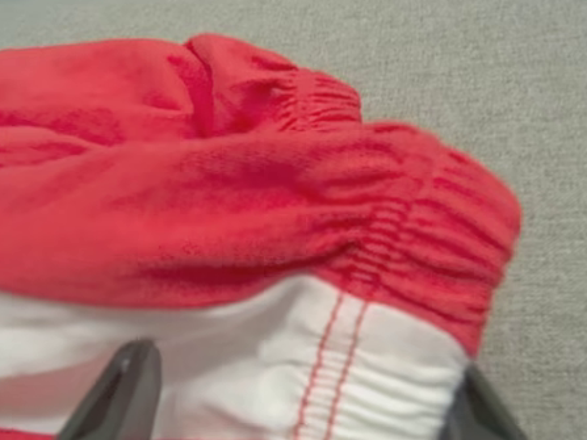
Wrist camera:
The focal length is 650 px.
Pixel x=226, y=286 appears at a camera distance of 9.8 cm.
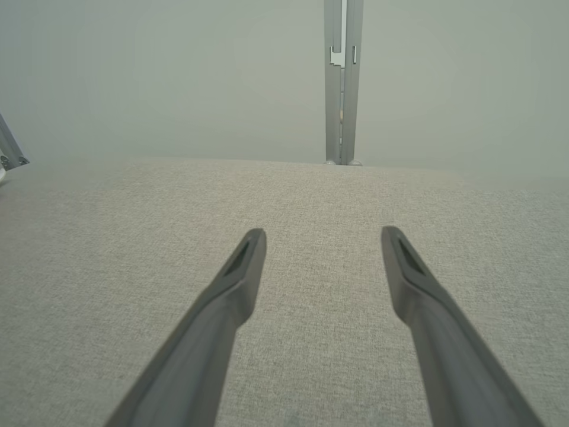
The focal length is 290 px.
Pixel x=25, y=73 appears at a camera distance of 81.3 cm.
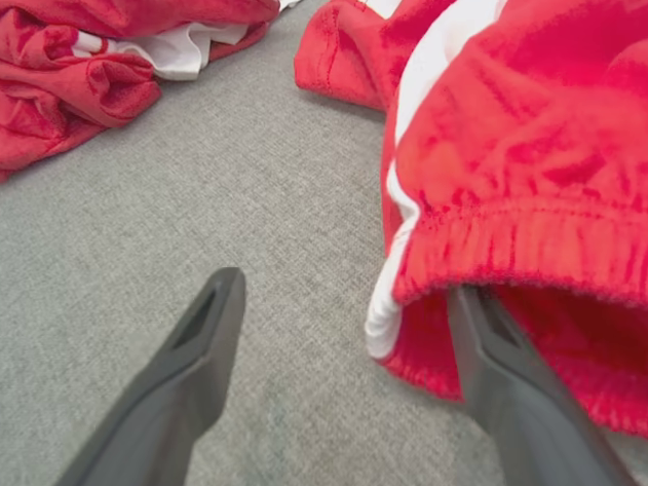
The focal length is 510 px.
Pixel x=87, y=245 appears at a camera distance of 20.1 cm.
